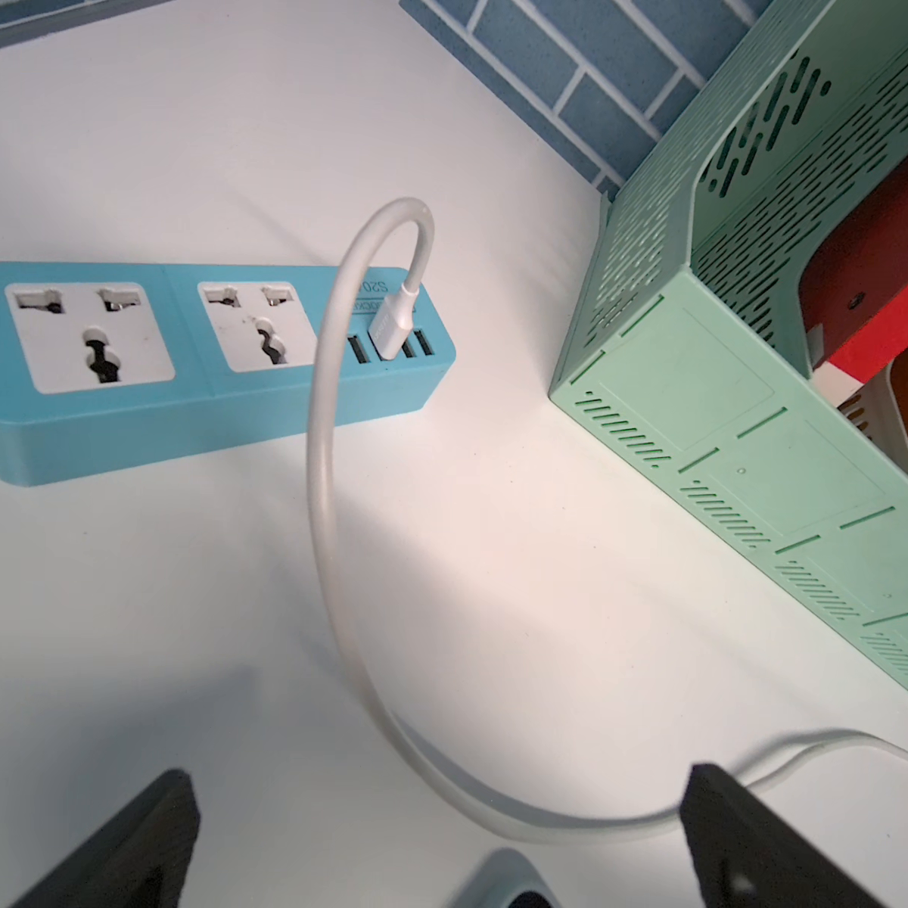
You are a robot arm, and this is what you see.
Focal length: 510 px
At which pixel can you see the blue power strip, and how far away, in millimeters?

(170, 425), 153 millimeters

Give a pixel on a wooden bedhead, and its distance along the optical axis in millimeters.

This image doesn't seem to have a wooden bedhead in it.

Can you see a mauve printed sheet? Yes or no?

No.

